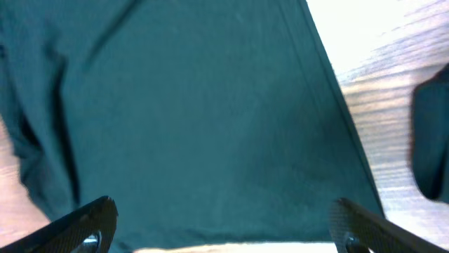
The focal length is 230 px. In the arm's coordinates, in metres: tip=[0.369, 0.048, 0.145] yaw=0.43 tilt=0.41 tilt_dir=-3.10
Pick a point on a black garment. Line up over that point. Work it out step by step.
Black garment: pixel (431, 102)
Spot straight below the gripper: (280, 121)
Gap right in the image ≈ 0.114 m
Gap up in the image ≈ 0.029 m
Image right, in the arm's axes = (cos(yaw), sin(yaw)) = (cos(0.43), sin(0.43)) = (0.909, 0.417)
Image up, in the arm's axes = (-sin(yaw), cos(yaw)) = (-0.417, 0.909)
Move = gap right × image right + gap up × image up = 0.114 × (0.909, 0.417) + 0.029 × (-0.417, 0.909) = (0.092, 0.074) m
Goal = tip + move = (0.369, 0.048) + (0.092, 0.074) = (0.461, 0.122) m
Length of the move = √(0.092² + 0.074²) = 0.118 m
Already lined up (within 0.02 m)? 0.118 ≥ 0.02, so no
